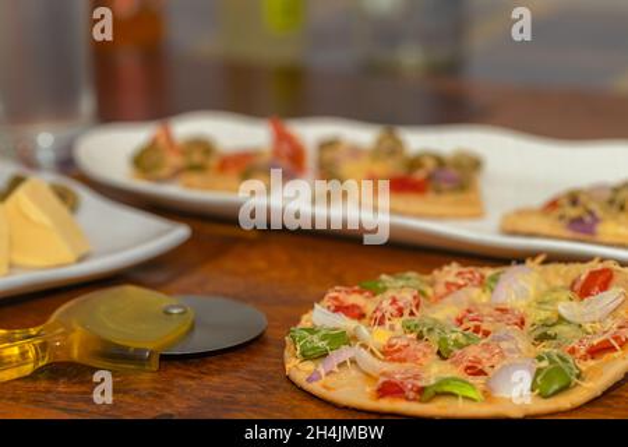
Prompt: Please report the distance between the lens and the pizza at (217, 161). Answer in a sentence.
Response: I'd say 113.3 cm.

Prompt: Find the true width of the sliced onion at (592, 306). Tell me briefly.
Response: Around 1.0 cm across.

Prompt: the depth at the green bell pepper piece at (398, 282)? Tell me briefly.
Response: 91.0 cm from the camera.

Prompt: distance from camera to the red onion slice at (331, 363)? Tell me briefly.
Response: Roughly 83.9 cm from the viewpoint.

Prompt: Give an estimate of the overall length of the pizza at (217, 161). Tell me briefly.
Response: Probably 9.3 cm.

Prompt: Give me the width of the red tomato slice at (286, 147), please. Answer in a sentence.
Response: I'd put it at 1.6 cm.

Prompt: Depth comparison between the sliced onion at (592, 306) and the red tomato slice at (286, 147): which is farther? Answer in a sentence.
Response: The red tomato slice is farther.

